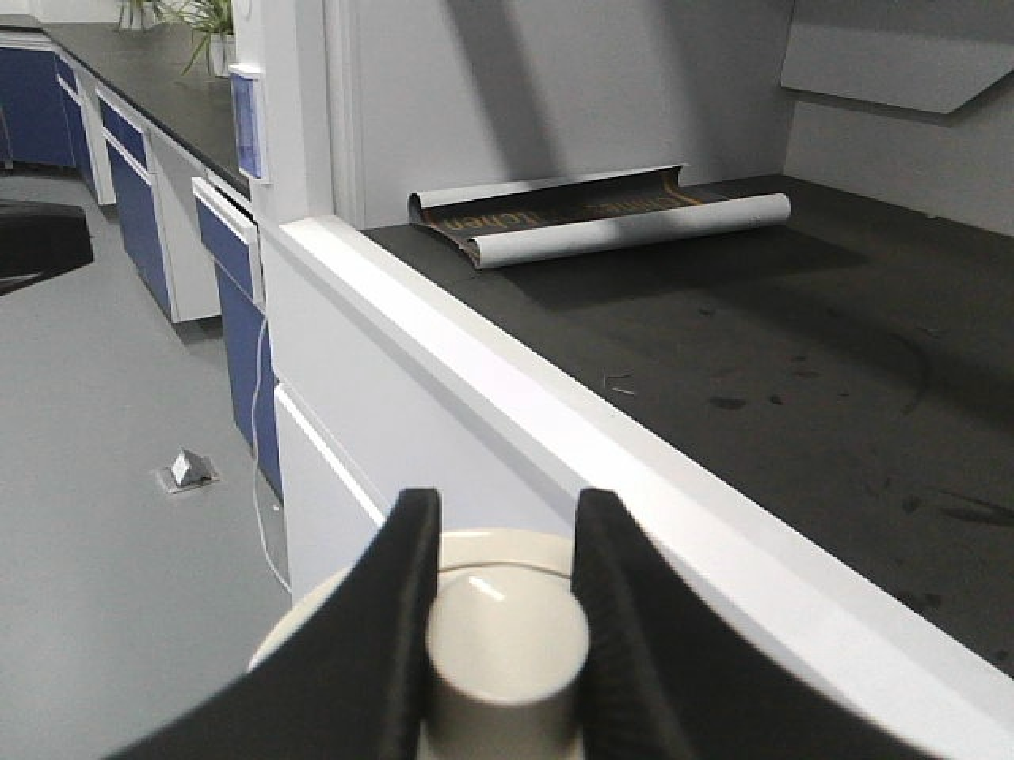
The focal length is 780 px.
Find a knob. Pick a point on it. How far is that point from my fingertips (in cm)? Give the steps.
Where the fingertips would meet: at (513, 552), depth ≈ 12.0 cm
Knob: at (504, 643), depth ≈ 8.0 cm
Ahead = object depth - fingertip depth = 8.0 - 12.0 = -4.0 cm
Right of the fingertips ≈ -0.1 cm
Down from the fingertips ≈ -0.1 cm
Straight-line distance = √(ahead² + right² + down²) = √((-4.0)² + (-0.1)² + (-0.1)²) = 4.0 cm
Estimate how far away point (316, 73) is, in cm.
78.2
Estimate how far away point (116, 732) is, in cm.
125.5
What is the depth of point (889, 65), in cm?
103.6
